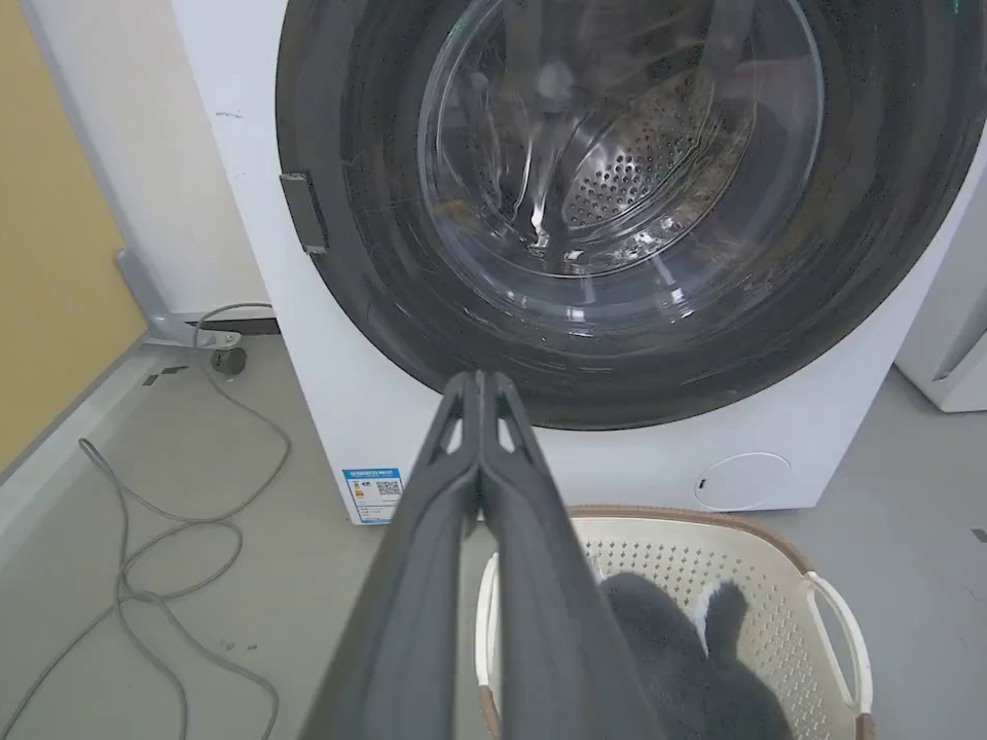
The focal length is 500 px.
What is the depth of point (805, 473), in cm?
59.4
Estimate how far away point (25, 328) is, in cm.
77.5
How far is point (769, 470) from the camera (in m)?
0.59
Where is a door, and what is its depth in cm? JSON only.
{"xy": [373, 279], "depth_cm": 41.4}
